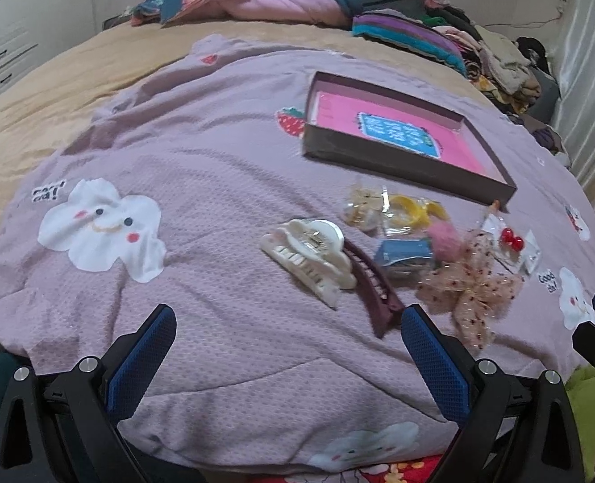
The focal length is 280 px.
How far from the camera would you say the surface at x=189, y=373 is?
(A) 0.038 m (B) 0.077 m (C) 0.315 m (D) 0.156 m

(D) 0.156 m

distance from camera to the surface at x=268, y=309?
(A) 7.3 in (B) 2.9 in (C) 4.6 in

(A) 7.3 in

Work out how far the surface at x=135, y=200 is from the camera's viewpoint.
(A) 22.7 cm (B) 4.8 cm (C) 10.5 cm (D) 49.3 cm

(A) 22.7 cm

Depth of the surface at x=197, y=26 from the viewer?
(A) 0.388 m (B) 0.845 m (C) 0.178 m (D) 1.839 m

(B) 0.845 m

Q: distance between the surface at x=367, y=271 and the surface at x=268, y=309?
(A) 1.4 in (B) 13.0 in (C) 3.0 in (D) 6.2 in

(C) 3.0 in

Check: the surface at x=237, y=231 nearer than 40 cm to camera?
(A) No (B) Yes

(B) Yes

